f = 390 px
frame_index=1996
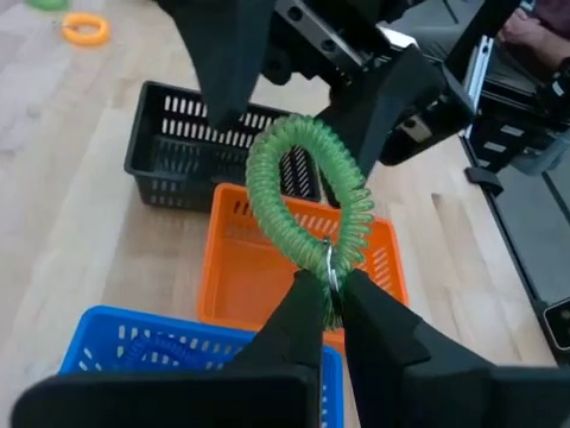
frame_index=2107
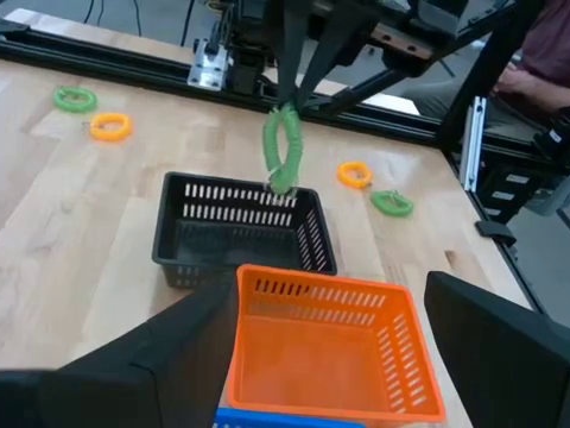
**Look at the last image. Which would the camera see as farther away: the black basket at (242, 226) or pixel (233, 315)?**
The black basket at (242, 226)

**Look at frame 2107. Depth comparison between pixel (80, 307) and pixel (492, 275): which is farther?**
Pixel (492, 275)

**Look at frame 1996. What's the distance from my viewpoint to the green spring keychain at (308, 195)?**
34.3 cm

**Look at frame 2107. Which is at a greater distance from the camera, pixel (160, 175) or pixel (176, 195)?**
Pixel (160, 175)

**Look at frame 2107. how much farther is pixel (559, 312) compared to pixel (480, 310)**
157.3 cm

